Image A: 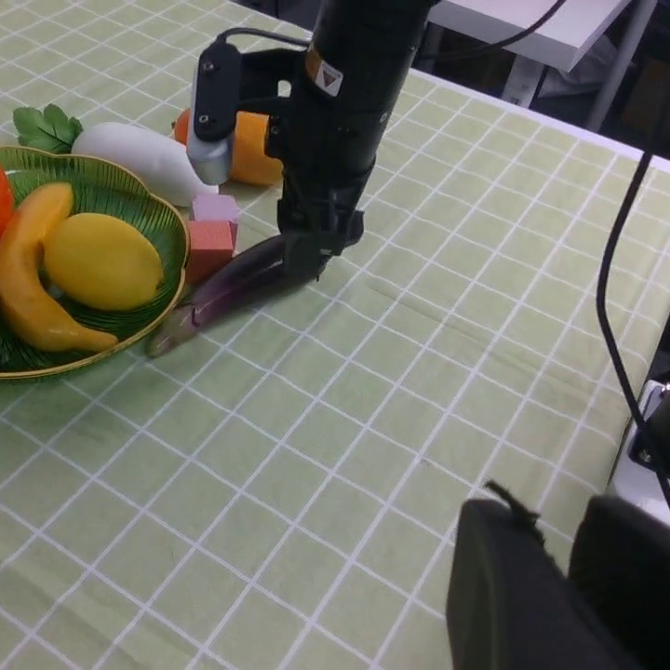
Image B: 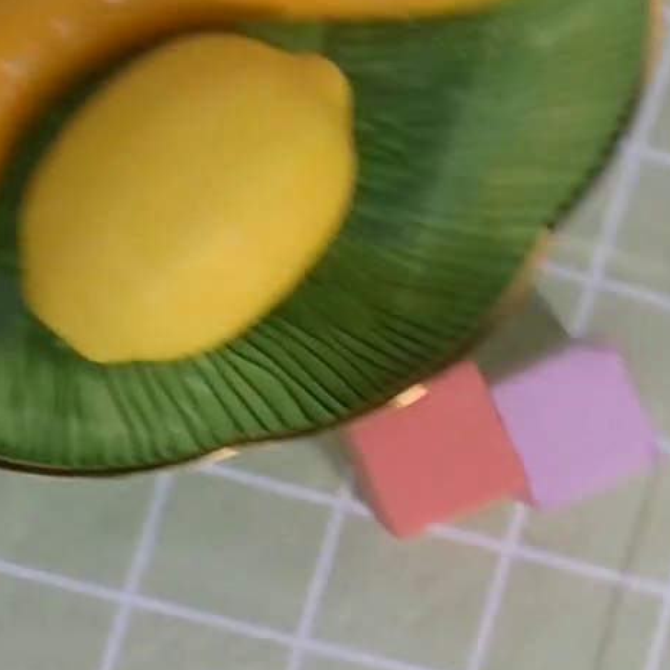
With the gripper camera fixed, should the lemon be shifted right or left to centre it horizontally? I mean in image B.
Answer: right
